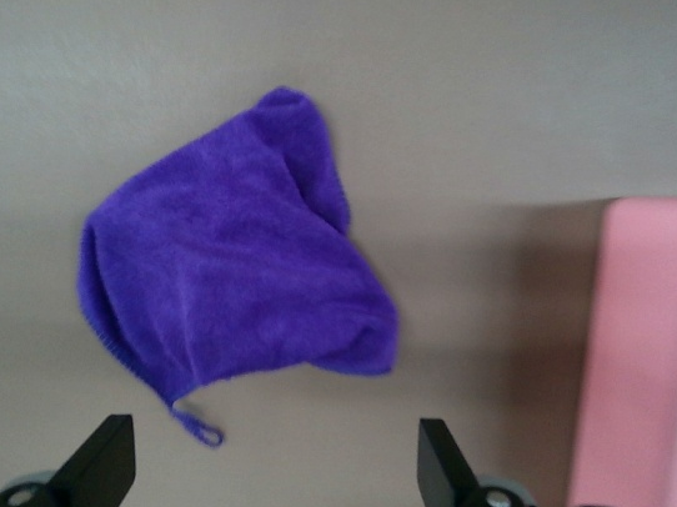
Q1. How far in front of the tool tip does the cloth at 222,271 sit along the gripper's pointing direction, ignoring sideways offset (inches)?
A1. roughly 5.0 inches

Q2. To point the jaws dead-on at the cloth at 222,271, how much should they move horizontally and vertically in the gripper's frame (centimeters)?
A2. 4.1 centimeters to the left, 3.4 centimeters up

